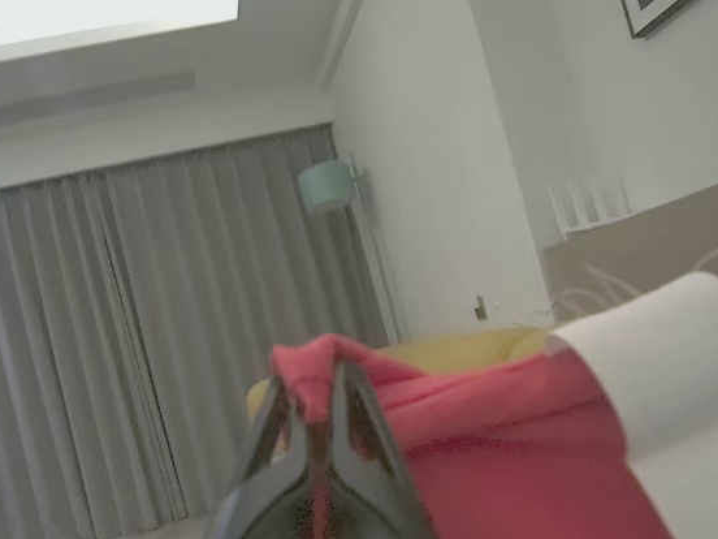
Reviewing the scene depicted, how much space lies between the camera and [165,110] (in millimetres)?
3596

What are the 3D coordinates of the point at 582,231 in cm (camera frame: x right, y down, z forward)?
(63.5, -10.6, 189.4)

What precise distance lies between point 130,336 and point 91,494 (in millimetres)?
862

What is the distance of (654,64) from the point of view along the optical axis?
1.732 metres

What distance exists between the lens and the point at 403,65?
265.8 centimetres

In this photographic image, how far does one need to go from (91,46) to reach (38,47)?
0.226m

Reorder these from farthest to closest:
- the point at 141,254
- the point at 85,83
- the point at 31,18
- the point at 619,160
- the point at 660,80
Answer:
1. the point at 141,254
2. the point at 85,83
3. the point at 31,18
4. the point at 619,160
5. the point at 660,80

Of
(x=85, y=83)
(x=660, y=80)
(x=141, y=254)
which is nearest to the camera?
(x=660, y=80)

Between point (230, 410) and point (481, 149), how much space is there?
6.660 feet

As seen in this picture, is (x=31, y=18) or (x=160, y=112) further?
(x=160, y=112)

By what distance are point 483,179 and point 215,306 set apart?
186.3 centimetres

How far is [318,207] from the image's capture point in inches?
131.53

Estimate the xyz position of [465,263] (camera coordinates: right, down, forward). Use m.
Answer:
(0.398, -0.017, 2.470)

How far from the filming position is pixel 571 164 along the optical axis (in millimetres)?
2025

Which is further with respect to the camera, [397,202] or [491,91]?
[397,202]

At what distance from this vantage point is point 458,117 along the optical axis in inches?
90.15

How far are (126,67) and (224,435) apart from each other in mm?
1944

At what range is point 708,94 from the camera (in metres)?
1.584

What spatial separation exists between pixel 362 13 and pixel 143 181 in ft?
4.881

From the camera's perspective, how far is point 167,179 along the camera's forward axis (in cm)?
358.5

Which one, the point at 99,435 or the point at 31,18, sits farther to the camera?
the point at 99,435

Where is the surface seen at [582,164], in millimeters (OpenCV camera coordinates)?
(675, -314, 2031)

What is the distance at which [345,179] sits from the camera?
329.2 centimetres
